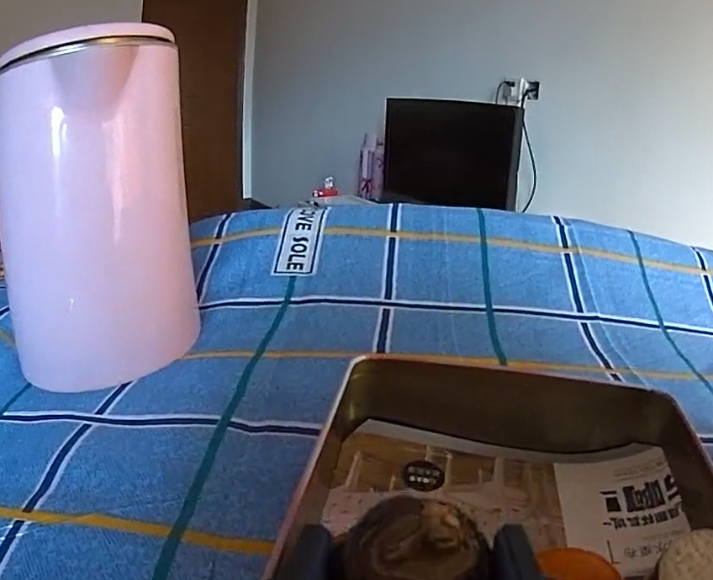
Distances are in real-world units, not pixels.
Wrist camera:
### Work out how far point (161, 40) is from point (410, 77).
Around 219.7 cm.

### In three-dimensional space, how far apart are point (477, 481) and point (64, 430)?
Around 21.3 cm.

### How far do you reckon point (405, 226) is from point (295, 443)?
Around 25.7 cm.

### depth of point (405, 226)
Around 44.5 cm.

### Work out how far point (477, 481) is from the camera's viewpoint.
Around 20.7 cm.

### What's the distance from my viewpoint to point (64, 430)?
Around 23.6 cm.

